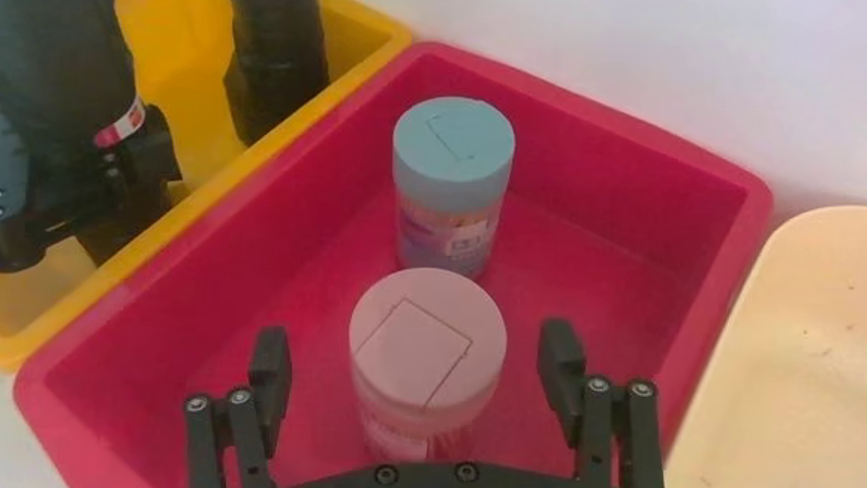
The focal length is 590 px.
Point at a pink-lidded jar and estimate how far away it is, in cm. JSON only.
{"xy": [426, 367], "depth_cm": 17.4}
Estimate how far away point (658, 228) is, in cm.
27.5
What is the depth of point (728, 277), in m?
0.209
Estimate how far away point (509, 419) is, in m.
0.246
